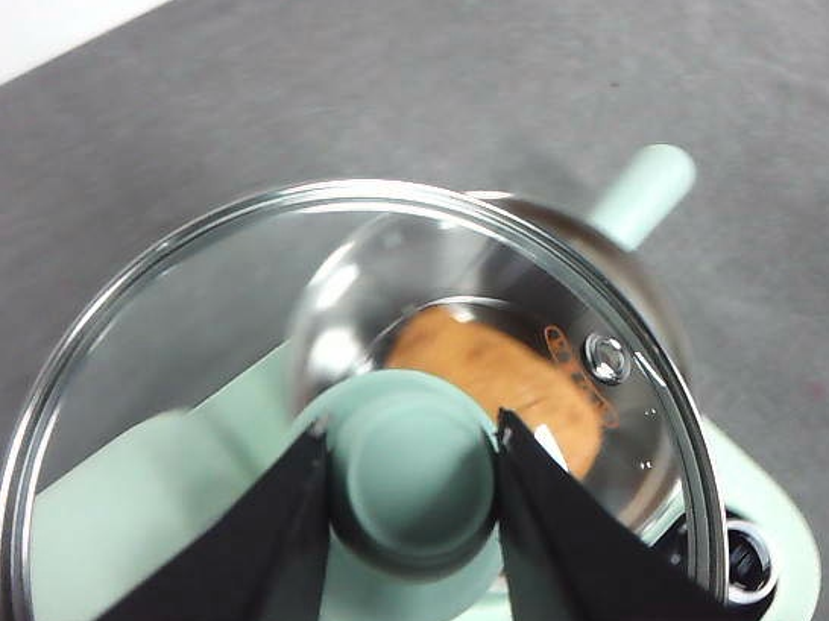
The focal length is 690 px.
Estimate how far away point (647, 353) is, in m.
0.172
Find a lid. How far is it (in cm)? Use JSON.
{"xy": [163, 351], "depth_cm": 40.5}
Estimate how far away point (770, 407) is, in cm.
41.0
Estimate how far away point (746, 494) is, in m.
0.325
